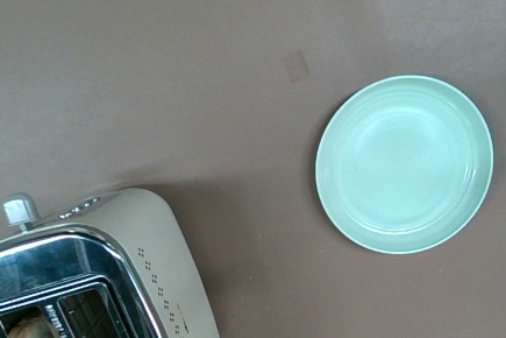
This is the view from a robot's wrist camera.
Between the plate seen at 404,164 and the toaster seen at 106,267, the one that lies farther from the camera is the plate.
For the plate seen at 404,164, the width is twenty centimetres.
